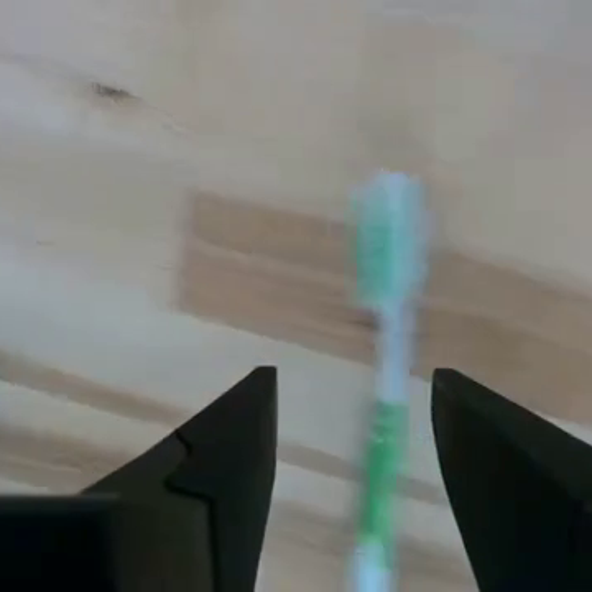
Tell me how much farther the gripper must advance to line up with the toothbrush at pixel x=390, y=208. (Unit: cm) Answer: About 4.4 cm
What planar move lines the claw up with the toothbrush at pixel x=390, y=208, no forward motion? (Unit: cm) Answer: 1.2 cm to the right, 2.9 cm up
